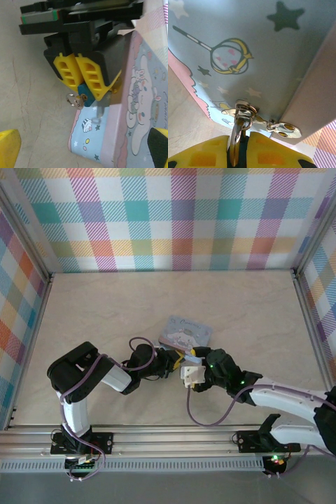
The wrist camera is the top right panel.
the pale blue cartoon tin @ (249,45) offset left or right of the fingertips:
right 0.3 cm
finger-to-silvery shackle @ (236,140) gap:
2.0 cm
